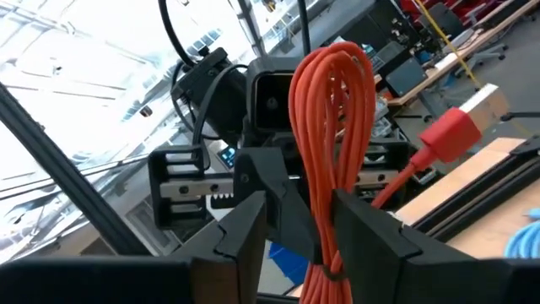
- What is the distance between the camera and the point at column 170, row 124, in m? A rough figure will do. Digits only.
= 4.0
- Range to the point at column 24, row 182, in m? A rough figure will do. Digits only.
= 3.0
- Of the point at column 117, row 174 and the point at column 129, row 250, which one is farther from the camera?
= point at column 117, row 174
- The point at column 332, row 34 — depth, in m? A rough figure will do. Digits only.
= 4.1
